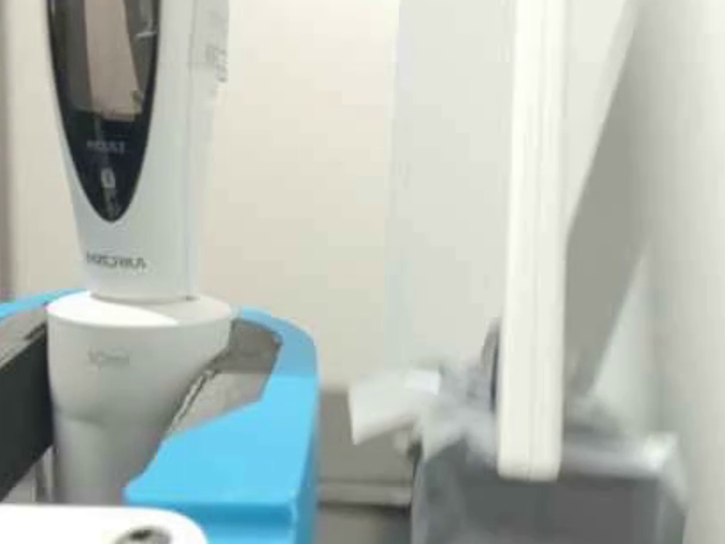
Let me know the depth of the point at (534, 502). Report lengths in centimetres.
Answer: 27.8 centimetres
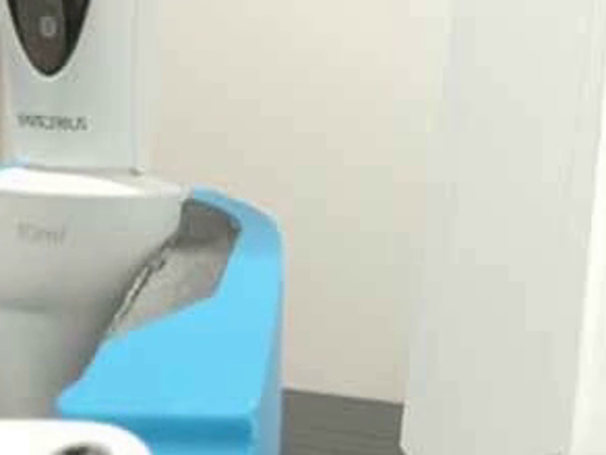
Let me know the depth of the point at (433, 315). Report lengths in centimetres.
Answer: 52.2 centimetres
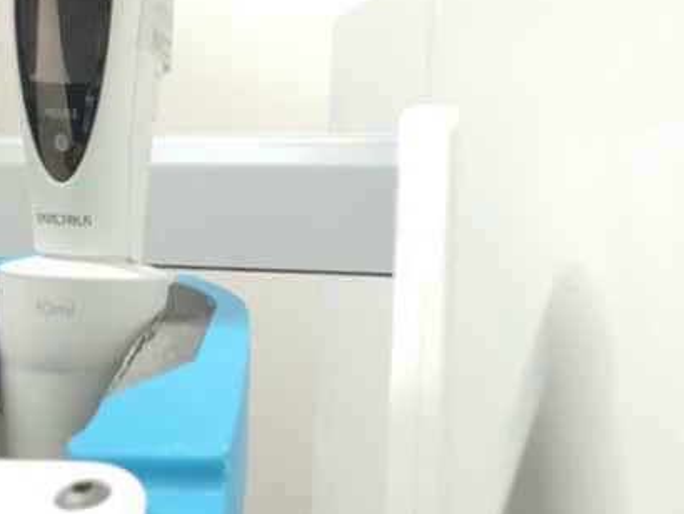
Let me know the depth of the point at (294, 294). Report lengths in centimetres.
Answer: 109.5 centimetres
